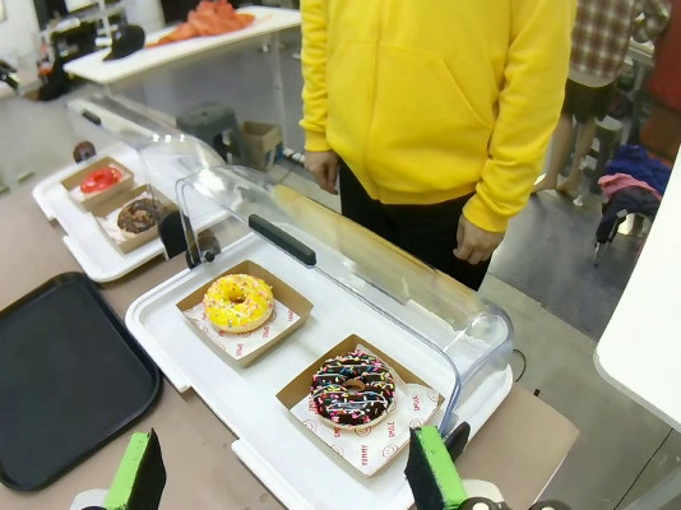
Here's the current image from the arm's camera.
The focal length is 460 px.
Stitching this image onto the right end of a panorama, would the black tray near (56, 372) sit nearer the stitch line than the far edge?
Yes.
Laying a cloth over one half of the frame, right or left, which half leaves the black tray near (56, 372) uncovered?
Right.
